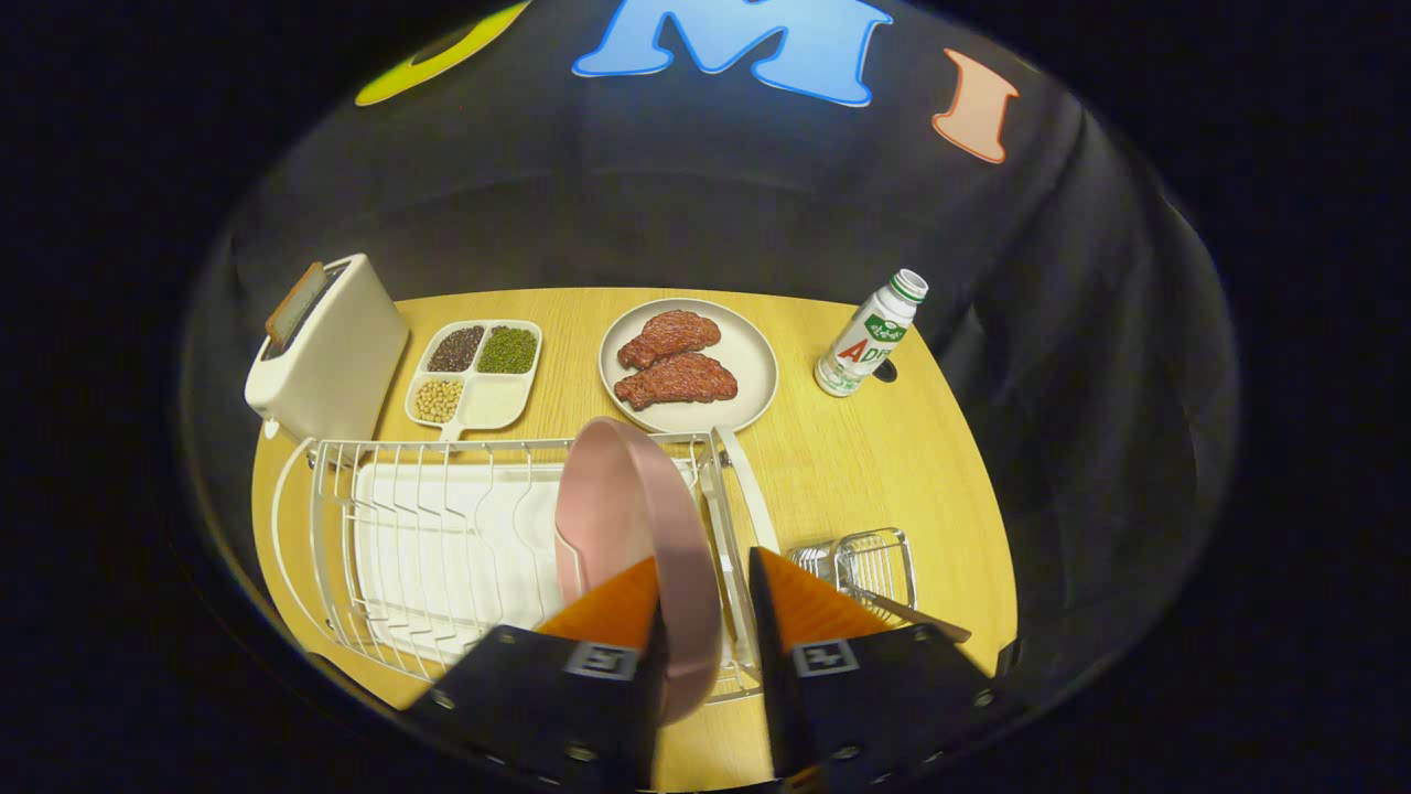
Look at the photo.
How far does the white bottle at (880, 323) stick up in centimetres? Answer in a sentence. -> I'd say 18.9 centimeters.
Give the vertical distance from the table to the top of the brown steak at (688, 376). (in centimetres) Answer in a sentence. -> Its top is 2.2 centimeters up.
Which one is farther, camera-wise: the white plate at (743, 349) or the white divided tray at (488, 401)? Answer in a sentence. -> The white plate is farther.
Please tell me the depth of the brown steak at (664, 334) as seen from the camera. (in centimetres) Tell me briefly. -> Depth: 40.4 centimeters.
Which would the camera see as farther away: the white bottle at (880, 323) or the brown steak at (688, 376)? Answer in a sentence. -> The brown steak is further away.
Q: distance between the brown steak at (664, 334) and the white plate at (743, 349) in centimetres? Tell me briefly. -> Roughly 9.8 centimeters in a straight line.
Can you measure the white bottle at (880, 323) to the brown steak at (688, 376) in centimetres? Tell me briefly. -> ~20.8 centimeters
